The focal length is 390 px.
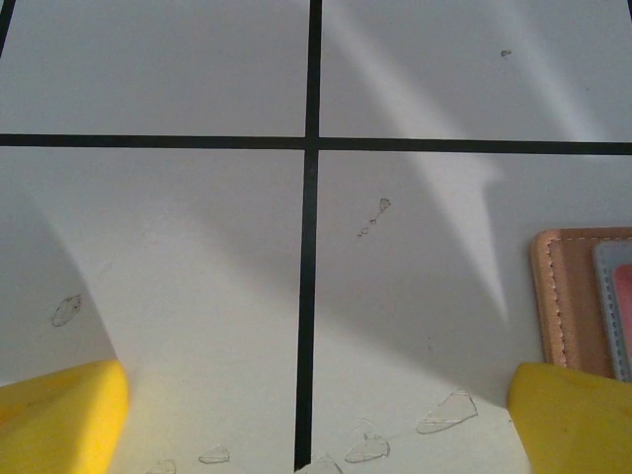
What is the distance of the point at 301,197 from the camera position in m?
0.107

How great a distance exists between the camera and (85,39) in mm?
122

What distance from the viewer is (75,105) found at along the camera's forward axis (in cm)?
11.6

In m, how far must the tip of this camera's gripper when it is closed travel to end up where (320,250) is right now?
0.033

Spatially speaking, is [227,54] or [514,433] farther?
[227,54]

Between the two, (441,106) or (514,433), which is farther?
(441,106)

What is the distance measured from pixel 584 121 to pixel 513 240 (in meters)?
0.043

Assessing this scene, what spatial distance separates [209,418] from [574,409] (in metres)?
0.078

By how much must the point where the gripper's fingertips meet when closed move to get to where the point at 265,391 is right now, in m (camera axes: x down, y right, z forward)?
(0.003, -0.013, 0.001)

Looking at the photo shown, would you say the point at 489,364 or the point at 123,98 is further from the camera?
the point at 123,98

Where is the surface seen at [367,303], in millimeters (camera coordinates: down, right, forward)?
(16, 14, 100)

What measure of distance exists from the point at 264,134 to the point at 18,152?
0.072m

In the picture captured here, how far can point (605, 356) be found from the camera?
0.302 ft

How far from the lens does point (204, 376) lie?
0.096m

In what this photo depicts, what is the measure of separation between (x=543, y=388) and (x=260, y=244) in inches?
2.90

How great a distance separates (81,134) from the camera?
0.113 meters

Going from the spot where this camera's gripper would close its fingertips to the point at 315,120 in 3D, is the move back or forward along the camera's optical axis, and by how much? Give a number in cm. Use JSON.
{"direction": "forward", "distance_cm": 1.9}

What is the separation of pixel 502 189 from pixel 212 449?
0.100 m

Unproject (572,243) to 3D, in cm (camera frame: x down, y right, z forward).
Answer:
(0.1, 6.7, 10.0)

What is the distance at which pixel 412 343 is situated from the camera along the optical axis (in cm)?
9.7

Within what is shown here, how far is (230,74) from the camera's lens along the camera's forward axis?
0.117m

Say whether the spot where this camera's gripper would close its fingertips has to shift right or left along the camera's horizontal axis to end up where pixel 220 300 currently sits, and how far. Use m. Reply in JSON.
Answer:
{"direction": "left", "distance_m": 0.025}

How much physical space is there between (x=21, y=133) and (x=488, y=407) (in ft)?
0.486

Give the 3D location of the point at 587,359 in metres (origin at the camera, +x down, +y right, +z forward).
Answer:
(0.029, 0.065, 0.092)

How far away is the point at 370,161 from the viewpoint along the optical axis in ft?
0.359
